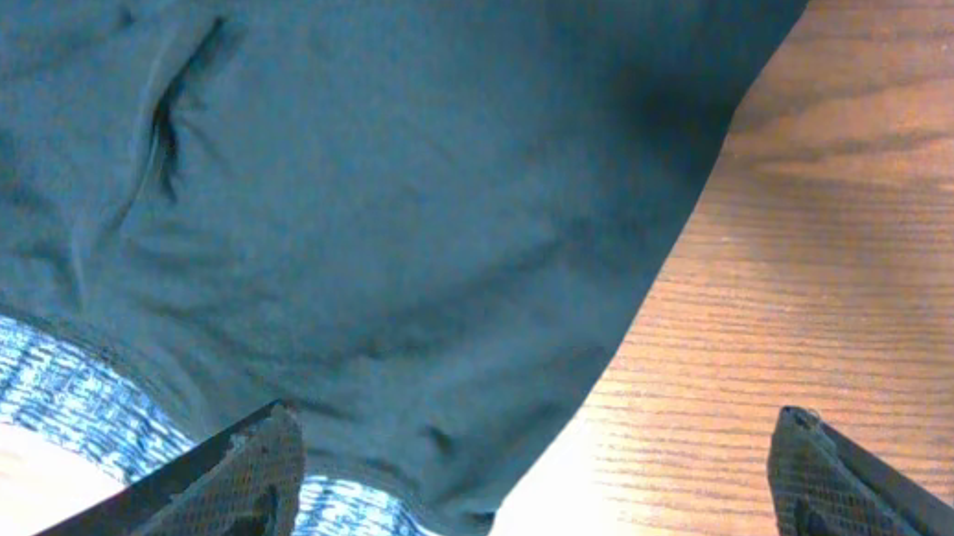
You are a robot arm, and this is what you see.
<question>If only the left half of the picture were blacked out, would the heather-grey waistband seen at (x=30, y=380) be mostly blacked out too?</question>
<answer>yes</answer>
<question>Does the heather-grey waistband seen at (x=30, y=380) appear somewhere other than right of the photo's centre?</question>
<answer>yes</answer>
